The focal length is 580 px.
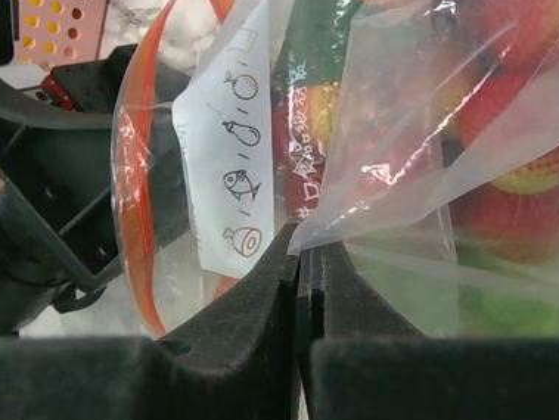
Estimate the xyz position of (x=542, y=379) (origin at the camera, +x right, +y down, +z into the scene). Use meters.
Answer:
(0.015, 0.010, 0.033)

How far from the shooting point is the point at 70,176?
228mm

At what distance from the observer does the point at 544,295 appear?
0.200 m

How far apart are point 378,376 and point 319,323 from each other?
0.176 ft

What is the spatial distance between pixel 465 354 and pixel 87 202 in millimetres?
211

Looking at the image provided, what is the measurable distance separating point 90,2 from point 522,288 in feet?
1.231

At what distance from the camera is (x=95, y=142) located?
0.724ft

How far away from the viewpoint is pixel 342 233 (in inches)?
5.69

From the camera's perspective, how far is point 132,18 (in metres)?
0.424

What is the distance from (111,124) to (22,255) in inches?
4.06

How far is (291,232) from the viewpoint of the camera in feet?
0.447

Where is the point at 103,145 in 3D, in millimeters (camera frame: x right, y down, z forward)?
(-64, -24, 220)

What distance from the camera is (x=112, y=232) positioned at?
228 millimetres

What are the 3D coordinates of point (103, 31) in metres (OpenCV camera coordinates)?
(-0.135, -0.138, 0.450)

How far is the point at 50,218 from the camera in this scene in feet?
0.724

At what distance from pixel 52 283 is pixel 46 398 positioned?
0.283m

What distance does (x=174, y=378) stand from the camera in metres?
0.036

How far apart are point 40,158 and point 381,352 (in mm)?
218
